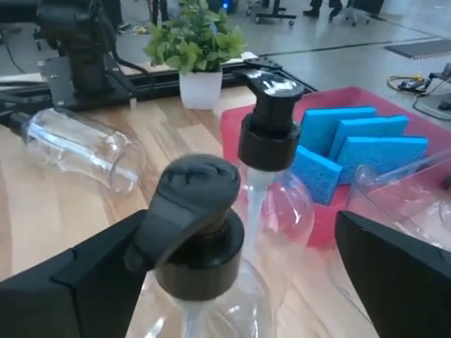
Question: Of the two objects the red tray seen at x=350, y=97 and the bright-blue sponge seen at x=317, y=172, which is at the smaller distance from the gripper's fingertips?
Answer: bright-blue sponge

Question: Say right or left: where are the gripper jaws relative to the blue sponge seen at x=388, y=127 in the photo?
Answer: left

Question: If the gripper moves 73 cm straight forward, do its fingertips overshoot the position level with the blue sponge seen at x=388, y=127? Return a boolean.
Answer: true

